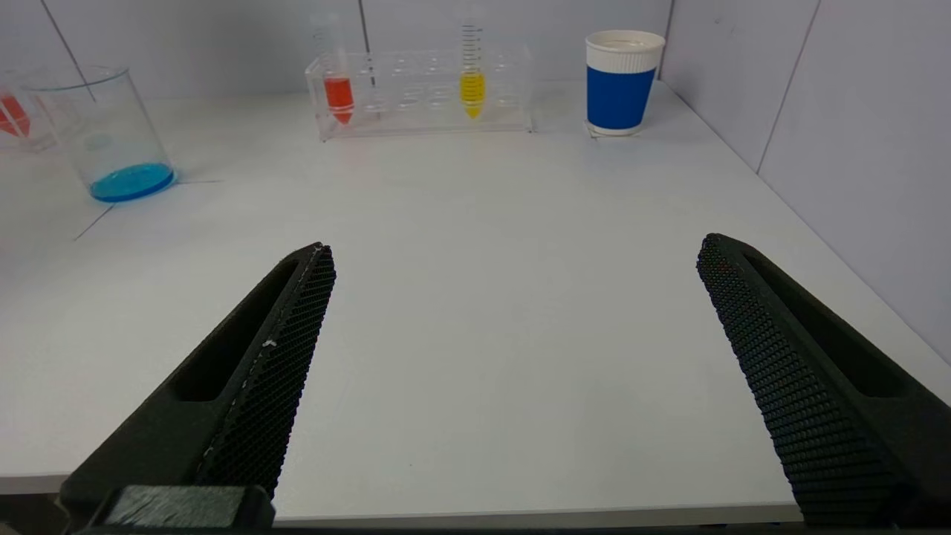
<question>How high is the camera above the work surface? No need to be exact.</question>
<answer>Approx. 8 inches</answer>
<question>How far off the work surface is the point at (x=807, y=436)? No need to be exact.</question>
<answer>Approx. 5 inches</answer>
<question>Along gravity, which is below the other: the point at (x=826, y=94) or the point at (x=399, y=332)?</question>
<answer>The point at (x=399, y=332)</answer>
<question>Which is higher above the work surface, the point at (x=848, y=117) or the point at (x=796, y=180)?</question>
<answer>The point at (x=848, y=117)</answer>
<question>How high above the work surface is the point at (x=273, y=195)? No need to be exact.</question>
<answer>Approx. 0 inches</answer>
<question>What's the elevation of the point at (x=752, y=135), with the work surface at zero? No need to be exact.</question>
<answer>Approx. 1 inch</answer>
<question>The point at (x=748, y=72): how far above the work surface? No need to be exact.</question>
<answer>Approx. 3 inches</answer>
